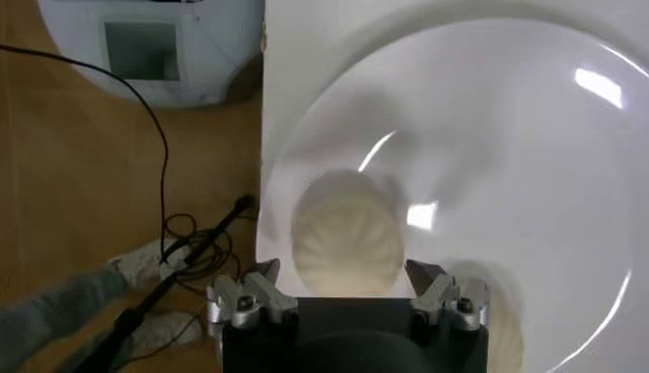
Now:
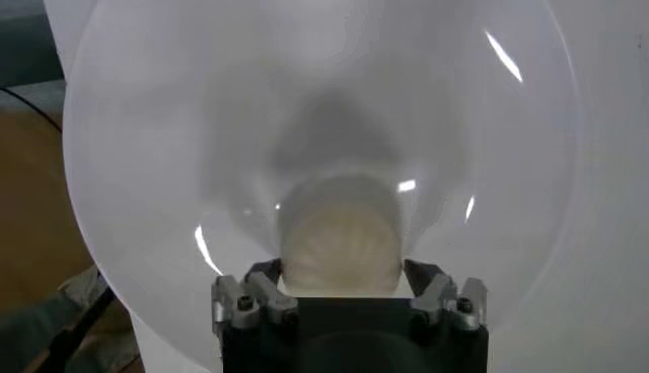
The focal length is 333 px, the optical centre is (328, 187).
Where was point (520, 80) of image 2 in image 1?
out of view
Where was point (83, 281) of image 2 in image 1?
[134, 259]
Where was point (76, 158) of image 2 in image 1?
[269, 203]
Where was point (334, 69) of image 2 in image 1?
[494, 168]
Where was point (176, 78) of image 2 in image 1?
[361, 151]
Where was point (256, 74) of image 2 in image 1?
[426, 159]
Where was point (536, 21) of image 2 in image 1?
out of view
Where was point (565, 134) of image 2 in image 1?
out of view
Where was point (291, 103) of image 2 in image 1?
[449, 189]
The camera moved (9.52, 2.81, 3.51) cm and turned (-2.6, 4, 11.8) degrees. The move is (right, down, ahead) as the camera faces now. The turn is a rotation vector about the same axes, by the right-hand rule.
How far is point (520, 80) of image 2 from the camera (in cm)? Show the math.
Match in image 1: out of view, so can't triangulate
Depth by eye ≈ 21.2 cm
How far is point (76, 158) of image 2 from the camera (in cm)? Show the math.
Match in image 1: (269, 203)
Lens distortion: small
Without the rotation = (269, 203) rotated by (2.6, -4, -11.8) degrees = (248, 202)
Parallax in x = 248 − 76 = 172 px
Pixels from centre = 248 − 328 = -80 px
Depth = (focal length × move right − pixels from centre × move ahead) ÷ parallax = (333 × 9.52 − (-80) × 3.51) ÷ 172 = (3170.16 − (-280.8)) ÷ 172 = 3450.96 ÷ 172 = 20.1 cm
